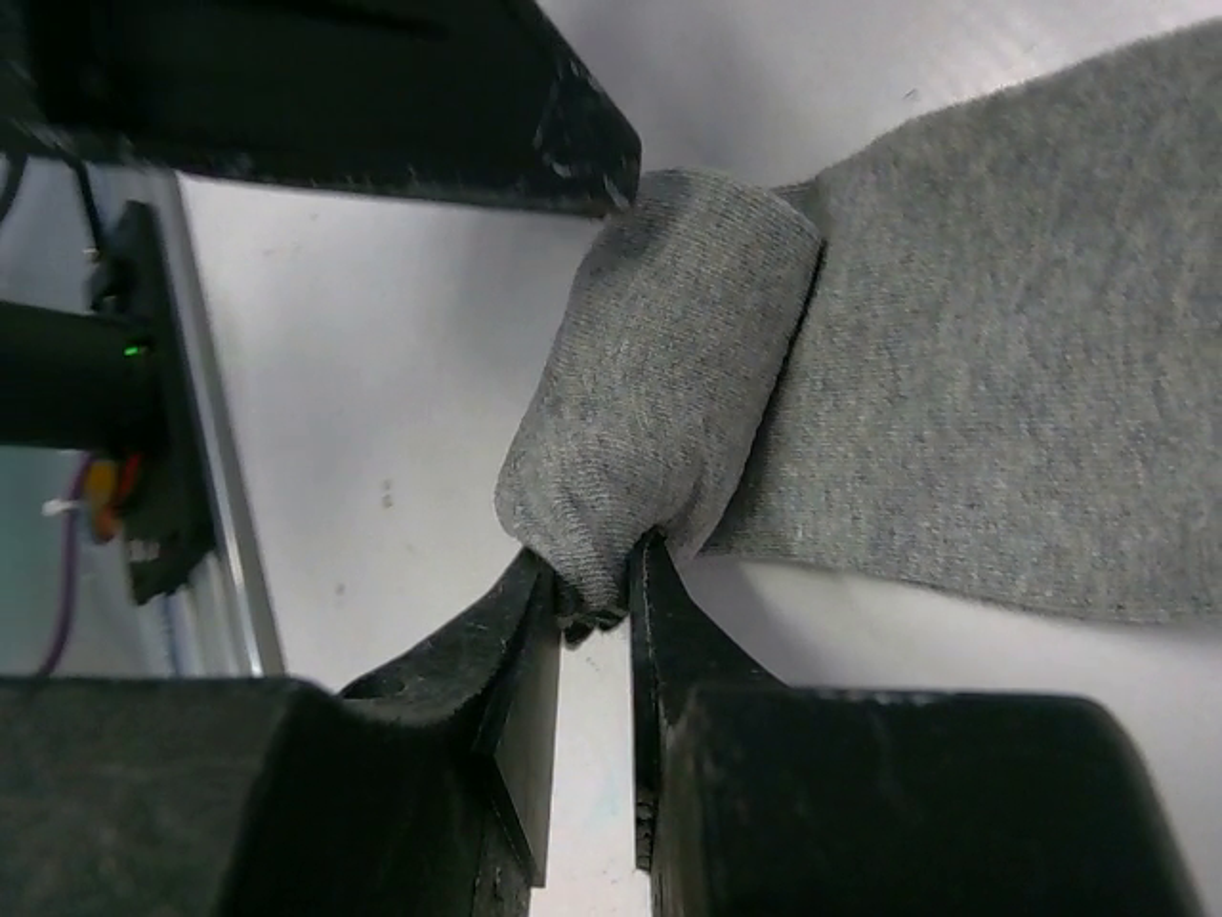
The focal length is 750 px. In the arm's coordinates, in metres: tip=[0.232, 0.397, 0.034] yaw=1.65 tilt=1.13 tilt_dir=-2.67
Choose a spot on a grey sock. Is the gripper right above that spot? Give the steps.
Grey sock: at (990, 428)
Spot straight below the gripper: (664, 547)
Error right in the picture: about 0.069 m
Error up in the picture: about 0.020 m
Picture right, in the arm's axes = (cos(yaw), sin(yaw)) = (cos(1.65), sin(1.65)) = (-0.079, 0.997)
Picture up, in the arm's axes = (-sin(yaw), cos(yaw)) = (-0.997, -0.079)
Move = error right * picture right + error up * picture up = 0.069 * (-0.079, 0.997) + 0.020 * (-0.997, -0.079) = (-0.025, 0.067) m
Target = tip + move = (0.232, 0.397) + (-0.025, 0.067) = (0.207, 0.464) m
Length of the move = sqrt((-0.025)^2 + 0.067^2) = 0.072 m
Lined up (within 0.02 m)? 0.072 >= 0.02, so no
